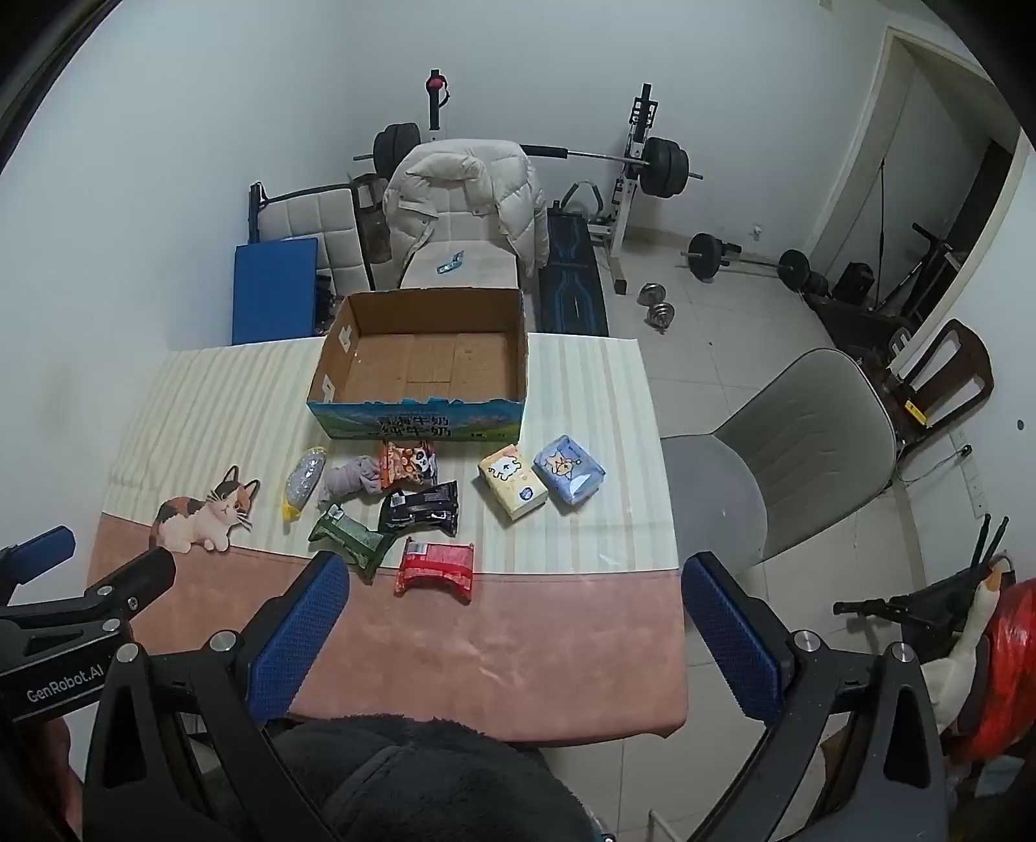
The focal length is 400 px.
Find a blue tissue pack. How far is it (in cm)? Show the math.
Location: (570, 468)
Edge pixels: (544, 447), (592, 495)
Size in pixels = sqrt((592 - 544)**2 + (495 - 447)**2) = 68 px
True size ~ 10.4 cm
Distance = focal length * true size / size in pixels = 400 * 10.4 / 68 = 61.2 cm
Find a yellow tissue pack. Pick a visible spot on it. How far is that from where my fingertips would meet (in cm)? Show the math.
Where the fingertips would meet: pixel (517, 549), depth ~ 12.9 cm
Yellow tissue pack: pixel (513, 481), depth ~ 57.4 cm
Forward = object depth - fingertip depth = 57.4 - 12.9 = 44.5 cm
Right of the fingertips ~ -0.2 cm
Down from the fingertips ~ 2.4 cm
Total distance = sqrt(forward**2 + right**2 + down**2) = sqrt(44.5**2 + (-0.2)**2 + 2.4**2) = 44.6 cm
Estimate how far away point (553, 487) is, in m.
0.60
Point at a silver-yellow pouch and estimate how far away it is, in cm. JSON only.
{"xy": [302, 481], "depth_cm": 57.0}
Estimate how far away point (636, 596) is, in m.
0.53
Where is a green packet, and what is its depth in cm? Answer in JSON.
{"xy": [350, 536], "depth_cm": 51.5}
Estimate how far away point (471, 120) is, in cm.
159.5
